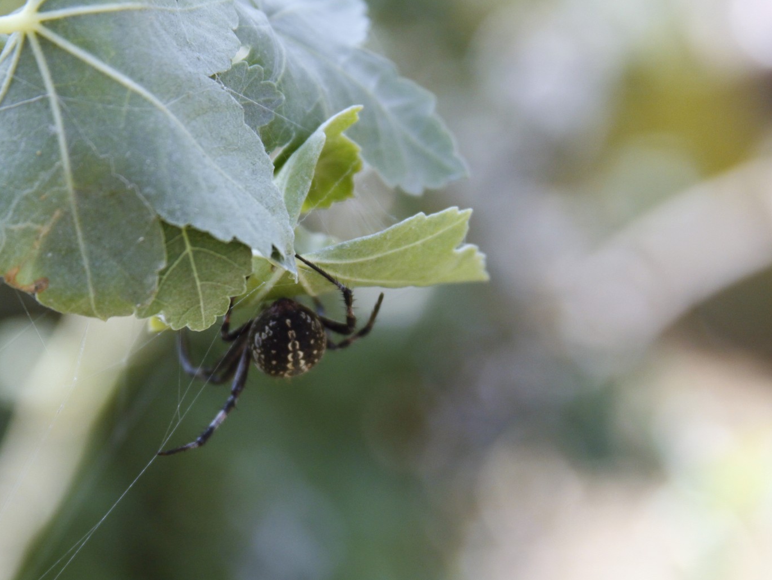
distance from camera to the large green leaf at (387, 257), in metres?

Roughly 0.155 m

